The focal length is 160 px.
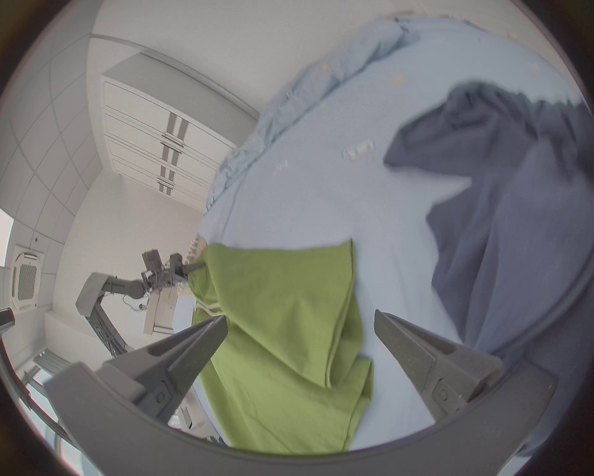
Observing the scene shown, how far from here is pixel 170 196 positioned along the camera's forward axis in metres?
1.948

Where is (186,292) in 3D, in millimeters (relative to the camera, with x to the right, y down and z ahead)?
(-427, 206, 528)

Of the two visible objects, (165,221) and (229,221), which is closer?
(229,221)

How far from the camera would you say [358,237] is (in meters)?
0.171

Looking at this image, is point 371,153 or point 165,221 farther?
point 165,221

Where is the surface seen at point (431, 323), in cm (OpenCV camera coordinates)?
(10.5, 6.6, 9.2)

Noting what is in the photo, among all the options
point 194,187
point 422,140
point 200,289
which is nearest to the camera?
point 422,140

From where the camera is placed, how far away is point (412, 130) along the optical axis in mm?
143

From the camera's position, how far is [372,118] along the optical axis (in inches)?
8.45

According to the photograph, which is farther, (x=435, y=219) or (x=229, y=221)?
(x=229, y=221)

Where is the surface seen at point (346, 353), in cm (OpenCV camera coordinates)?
(4.4, 10.1, 12.0)

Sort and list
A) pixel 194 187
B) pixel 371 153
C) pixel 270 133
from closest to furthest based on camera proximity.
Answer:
pixel 371 153, pixel 270 133, pixel 194 187

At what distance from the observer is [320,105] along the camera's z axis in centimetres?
38.1

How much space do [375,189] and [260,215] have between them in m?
0.273

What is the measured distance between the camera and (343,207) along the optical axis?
20.2 cm

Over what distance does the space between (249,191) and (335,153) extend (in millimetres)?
341

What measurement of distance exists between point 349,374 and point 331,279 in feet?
0.305

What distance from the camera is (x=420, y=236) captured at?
0.122 meters

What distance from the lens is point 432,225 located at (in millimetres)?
112

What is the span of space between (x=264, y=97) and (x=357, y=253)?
1.720 metres

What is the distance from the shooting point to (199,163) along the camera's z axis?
4.513ft

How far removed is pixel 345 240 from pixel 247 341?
19.3 cm

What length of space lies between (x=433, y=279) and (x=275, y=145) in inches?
22.67
